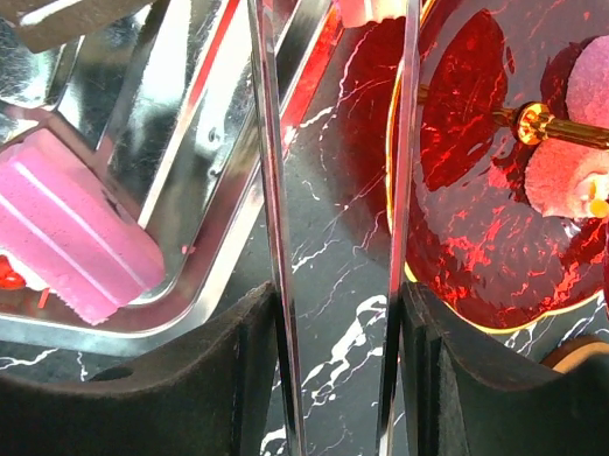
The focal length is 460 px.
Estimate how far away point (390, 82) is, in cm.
22.3
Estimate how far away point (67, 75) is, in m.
0.165
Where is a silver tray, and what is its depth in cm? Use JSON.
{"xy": [147, 96], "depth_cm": 17.9}
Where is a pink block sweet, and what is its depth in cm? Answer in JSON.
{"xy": [58, 222], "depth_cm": 15.8}
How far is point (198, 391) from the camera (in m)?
0.070
